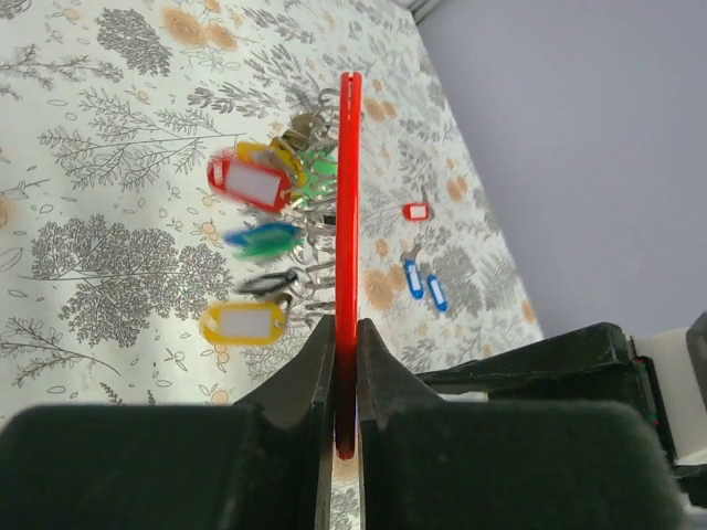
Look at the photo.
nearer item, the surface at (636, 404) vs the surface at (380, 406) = The surface at (380, 406)
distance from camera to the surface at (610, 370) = 20.4 cm
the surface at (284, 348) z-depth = 35.5 cm
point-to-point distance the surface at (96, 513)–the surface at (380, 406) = 5.1 cm
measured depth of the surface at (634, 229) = 67.3 cm
